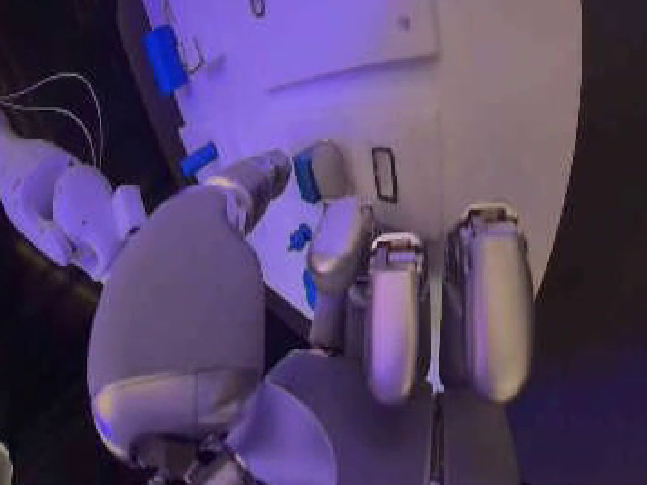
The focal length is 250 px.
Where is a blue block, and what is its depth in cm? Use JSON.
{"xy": [162, 44], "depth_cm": 21.2}
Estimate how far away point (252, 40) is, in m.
0.137
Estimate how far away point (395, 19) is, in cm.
7.7
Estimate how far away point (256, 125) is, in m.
0.181
